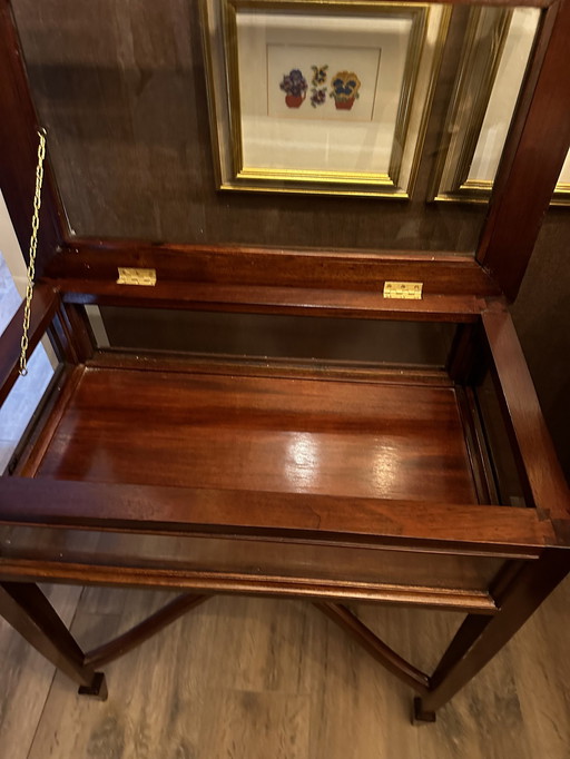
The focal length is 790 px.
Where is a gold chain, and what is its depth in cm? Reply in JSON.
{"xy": [33, 247], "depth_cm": 80.7}
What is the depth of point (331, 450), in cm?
83.6
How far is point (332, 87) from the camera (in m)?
0.729
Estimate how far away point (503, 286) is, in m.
0.810
